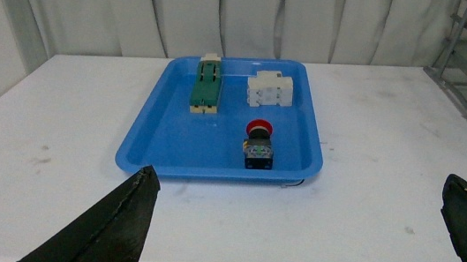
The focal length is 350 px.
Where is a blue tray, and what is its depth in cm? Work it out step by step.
Pixel: (157, 136)
Opposite edges: (139, 114), (315, 124)
Apparent span = sqrt((315 - 139)^2 + (124 - 114)^2) = 176 px
True span: about 26.0 cm
Depth = focal length * true span / apparent span = 350 * 26.0 / 176 = 51.7 cm
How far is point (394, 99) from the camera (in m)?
0.641
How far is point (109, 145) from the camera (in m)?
0.506
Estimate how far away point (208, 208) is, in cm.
41.5
